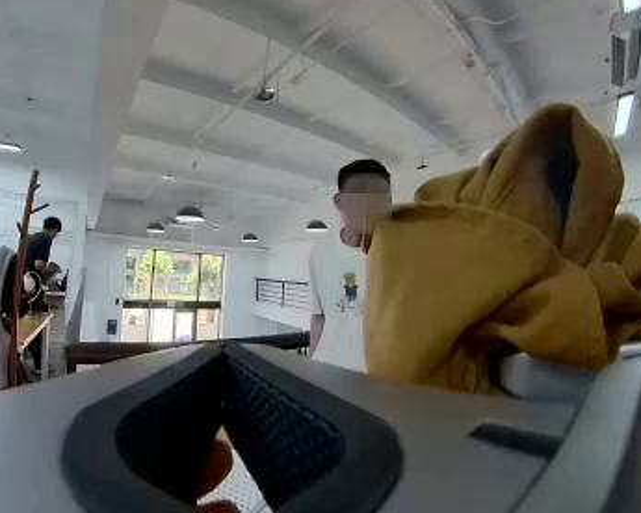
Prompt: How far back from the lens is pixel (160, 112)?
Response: Roughly 3.01 meters

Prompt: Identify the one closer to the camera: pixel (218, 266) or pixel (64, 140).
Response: Pixel (64, 140)

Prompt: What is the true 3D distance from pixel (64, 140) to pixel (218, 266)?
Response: Roughly 4.17 meters

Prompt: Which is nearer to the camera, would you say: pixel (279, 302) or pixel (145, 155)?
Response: Pixel (145, 155)

